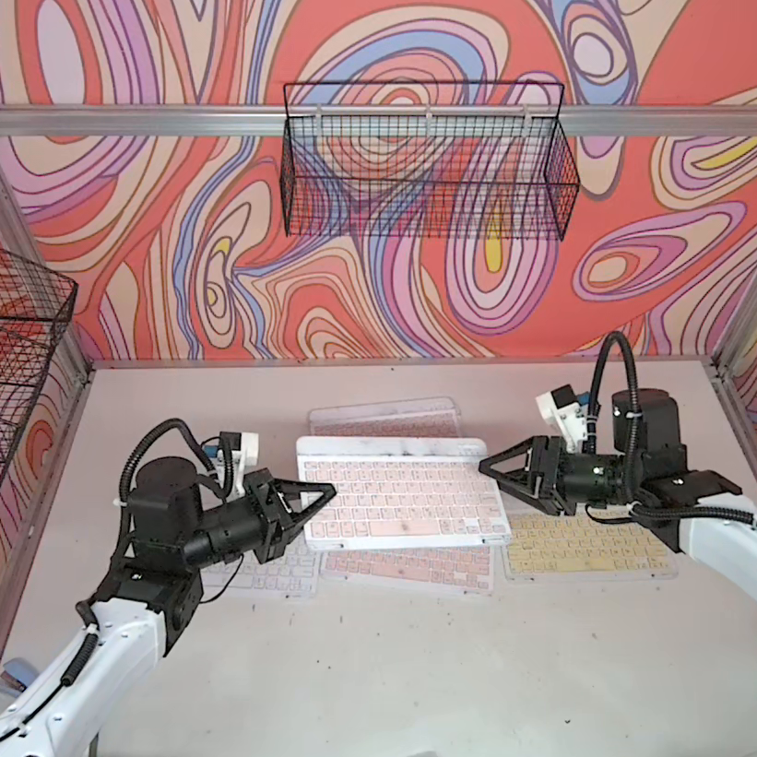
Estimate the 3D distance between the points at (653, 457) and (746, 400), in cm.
66.5
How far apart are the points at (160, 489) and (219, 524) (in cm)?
8.8
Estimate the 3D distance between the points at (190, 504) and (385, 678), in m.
0.385
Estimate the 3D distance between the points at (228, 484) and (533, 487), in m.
0.335
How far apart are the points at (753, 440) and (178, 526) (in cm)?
100.8
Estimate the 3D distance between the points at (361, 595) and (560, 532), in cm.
30.8
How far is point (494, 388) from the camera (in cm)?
125.7
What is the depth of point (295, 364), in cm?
126.0
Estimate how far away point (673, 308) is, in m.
1.183
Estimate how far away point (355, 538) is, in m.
0.749
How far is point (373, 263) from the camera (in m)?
1.112
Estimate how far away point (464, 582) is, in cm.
95.3
